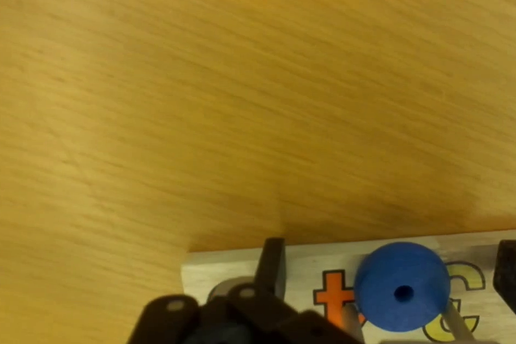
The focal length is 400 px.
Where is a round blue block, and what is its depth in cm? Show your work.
Pixel: (401, 279)
Edge pixels: (354, 287), (449, 287)
Apparent size = 449 - 354 = 95 px
Physical size ≈ 3.8 cm
Depth = focal length × physical size / apparent size = 400 × 3.8 / 95 = 16.0 cm
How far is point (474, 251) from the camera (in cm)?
16.8
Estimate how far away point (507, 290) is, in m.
0.151
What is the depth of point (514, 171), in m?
0.164
